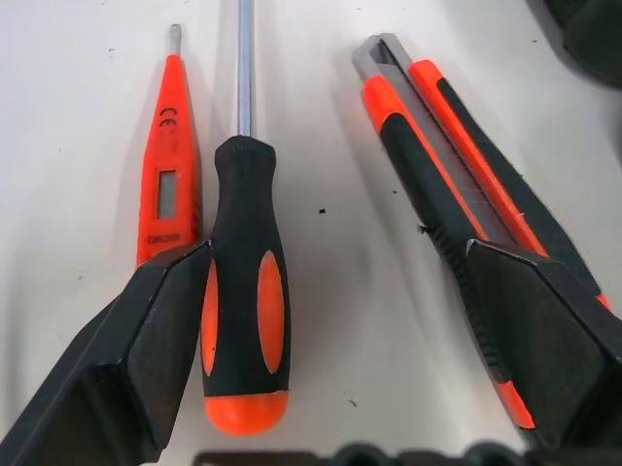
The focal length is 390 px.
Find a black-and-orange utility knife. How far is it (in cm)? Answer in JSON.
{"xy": [547, 332], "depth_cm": 6.9}
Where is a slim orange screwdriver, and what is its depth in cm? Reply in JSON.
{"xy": [245, 322], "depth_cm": 9.2}
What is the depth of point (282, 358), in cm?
9.5
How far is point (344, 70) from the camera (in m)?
0.140
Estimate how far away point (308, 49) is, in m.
0.142
